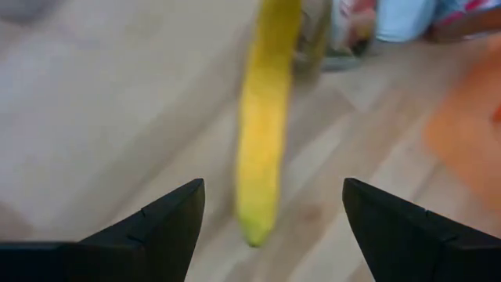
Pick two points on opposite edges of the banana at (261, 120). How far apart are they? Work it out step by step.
True span ≈ 3.6 cm
Opposite edges: (240, 118), (285, 124)
Apparent span = √((285 - 240)² + (124 - 118)²) = 45 px
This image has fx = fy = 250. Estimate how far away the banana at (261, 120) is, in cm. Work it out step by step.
Distance from the camera = focal length · true span / apparent span = 250 · 3.6 / 45 = 20.0 cm
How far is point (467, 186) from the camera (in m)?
0.247
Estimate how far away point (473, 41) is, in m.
0.257
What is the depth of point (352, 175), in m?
0.230
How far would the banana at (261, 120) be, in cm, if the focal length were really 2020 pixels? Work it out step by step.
Distance from the camera = focal length · true span / apparent span = 2020 · 3.6 / 45 = 161.6 cm
